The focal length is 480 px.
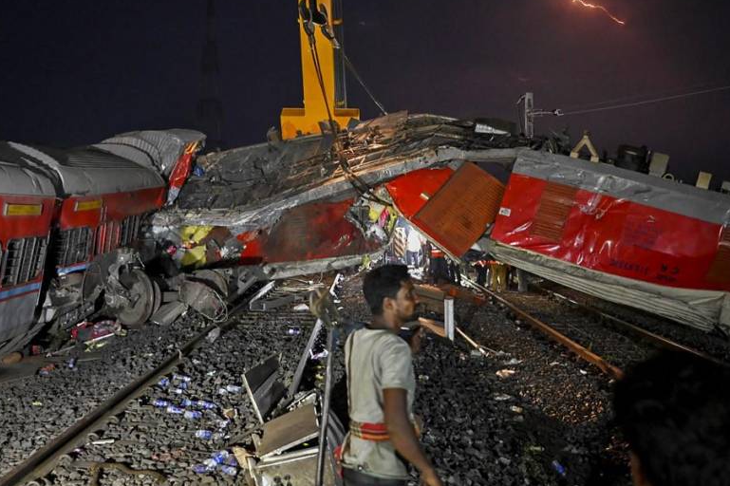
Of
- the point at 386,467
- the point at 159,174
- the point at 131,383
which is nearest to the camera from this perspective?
the point at 386,467

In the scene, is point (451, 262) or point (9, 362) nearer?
point (9, 362)

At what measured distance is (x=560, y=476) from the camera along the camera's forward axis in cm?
380

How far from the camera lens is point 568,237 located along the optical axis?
27.5 ft

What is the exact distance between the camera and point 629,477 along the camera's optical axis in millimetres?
3669

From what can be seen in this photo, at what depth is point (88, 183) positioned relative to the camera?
9.10 meters

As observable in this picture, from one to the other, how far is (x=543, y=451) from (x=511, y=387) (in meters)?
1.46

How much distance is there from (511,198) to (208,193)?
28.1 ft

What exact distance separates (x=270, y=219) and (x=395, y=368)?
972 centimetres

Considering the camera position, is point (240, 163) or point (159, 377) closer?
point (159, 377)

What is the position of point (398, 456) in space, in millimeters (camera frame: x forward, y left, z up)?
(2195, -152, -967)

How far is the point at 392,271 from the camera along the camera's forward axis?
7.65 feet

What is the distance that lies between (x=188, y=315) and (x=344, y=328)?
8087 millimetres

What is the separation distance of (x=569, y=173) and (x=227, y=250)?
26.5 feet

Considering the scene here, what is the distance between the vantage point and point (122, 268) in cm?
890

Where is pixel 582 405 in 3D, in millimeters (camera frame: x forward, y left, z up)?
(5145, -2345, -1754)

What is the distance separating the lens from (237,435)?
449 cm

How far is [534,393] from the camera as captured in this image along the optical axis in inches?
217

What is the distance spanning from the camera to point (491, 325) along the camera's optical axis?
27.9 ft

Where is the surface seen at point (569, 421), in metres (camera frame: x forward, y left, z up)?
(4.81, -2.05, -1.80)

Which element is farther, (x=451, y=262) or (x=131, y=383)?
(x=451, y=262)

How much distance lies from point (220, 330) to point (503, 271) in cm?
796

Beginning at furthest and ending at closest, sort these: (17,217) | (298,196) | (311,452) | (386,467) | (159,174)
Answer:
(159,174) > (298,196) > (17,217) > (311,452) > (386,467)
